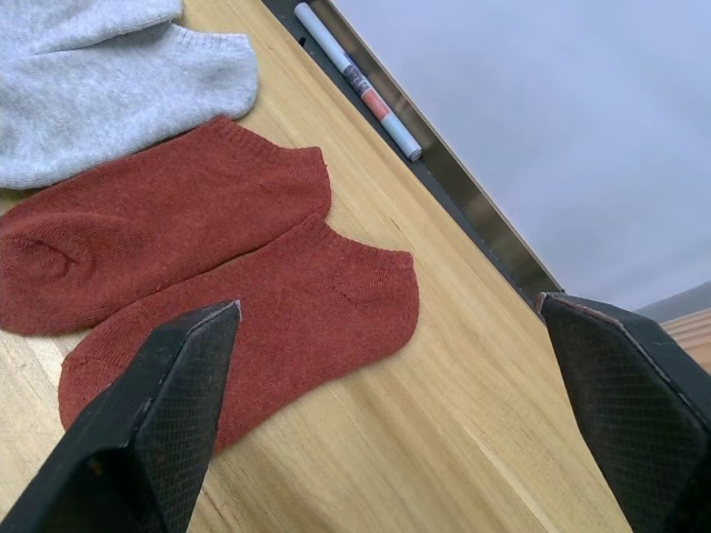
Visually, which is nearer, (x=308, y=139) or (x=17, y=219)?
(x=17, y=219)

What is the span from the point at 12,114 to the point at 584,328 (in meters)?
0.258

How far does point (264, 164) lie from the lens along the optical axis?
257 mm

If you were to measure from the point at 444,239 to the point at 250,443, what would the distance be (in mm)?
166

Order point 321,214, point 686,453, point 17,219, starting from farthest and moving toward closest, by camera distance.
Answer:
point 321,214 → point 17,219 → point 686,453

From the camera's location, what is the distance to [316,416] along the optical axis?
0.205m

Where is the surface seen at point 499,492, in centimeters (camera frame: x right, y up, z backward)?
(7.0, -11.2, -21.1)

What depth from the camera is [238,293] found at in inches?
8.33

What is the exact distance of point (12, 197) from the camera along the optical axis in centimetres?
19.4

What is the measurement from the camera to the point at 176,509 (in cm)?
6.8

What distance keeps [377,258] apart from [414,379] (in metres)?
0.071

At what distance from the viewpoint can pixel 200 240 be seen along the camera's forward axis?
219mm

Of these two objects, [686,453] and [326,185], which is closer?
[686,453]

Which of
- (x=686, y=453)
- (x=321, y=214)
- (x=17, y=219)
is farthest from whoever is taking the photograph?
(x=321, y=214)

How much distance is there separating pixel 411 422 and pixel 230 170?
0.169 metres

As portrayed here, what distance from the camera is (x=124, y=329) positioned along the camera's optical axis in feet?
0.584

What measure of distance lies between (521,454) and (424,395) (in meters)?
0.059

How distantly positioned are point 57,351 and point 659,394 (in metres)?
0.199

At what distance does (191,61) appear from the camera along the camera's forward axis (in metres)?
0.274

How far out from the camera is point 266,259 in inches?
8.96

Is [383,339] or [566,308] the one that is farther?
[383,339]

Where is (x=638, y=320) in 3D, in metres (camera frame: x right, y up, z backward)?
(0.050, -0.010, -0.076)

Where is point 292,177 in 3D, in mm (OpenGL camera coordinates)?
(-39, 53, -261)
